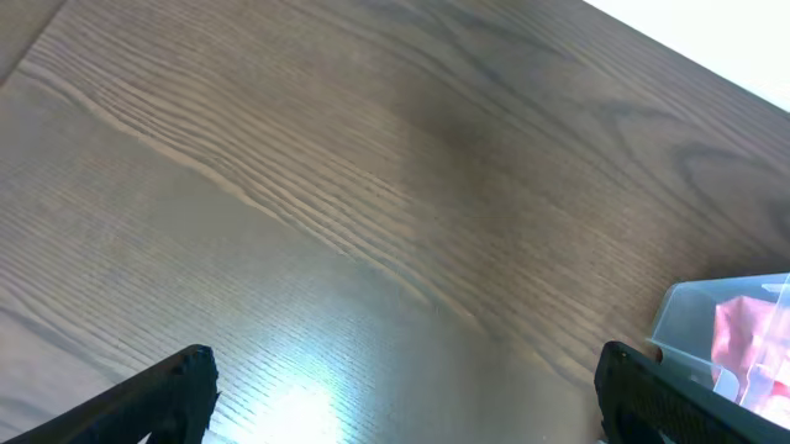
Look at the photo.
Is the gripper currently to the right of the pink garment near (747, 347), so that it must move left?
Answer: Nope.
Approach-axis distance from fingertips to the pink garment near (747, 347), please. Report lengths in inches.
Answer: 6.6 inches.
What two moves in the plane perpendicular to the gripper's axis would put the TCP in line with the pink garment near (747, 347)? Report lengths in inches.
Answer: 11.0 inches right / 6.1 inches down.
